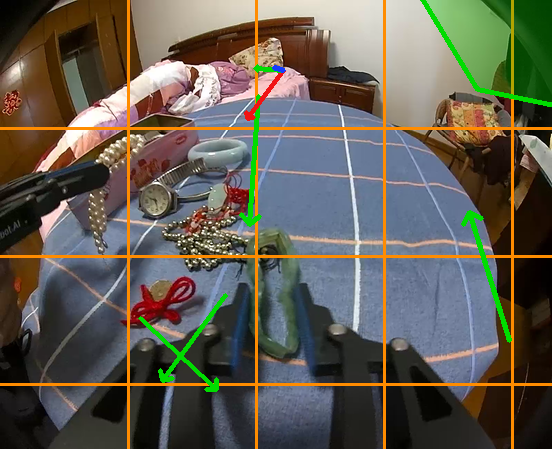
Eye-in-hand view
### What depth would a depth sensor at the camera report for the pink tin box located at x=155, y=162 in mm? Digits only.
224

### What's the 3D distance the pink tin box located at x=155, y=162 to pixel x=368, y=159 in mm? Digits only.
260

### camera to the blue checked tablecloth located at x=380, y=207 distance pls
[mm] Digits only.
168

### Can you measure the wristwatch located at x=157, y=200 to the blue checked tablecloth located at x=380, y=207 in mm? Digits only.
208

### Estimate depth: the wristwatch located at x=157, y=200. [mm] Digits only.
185

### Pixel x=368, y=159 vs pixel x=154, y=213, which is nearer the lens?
pixel x=154, y=213

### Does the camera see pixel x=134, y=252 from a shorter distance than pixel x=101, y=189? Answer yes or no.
no

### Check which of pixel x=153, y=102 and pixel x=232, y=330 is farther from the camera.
pixel x=153, y=102

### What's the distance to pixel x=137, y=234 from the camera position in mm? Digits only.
176

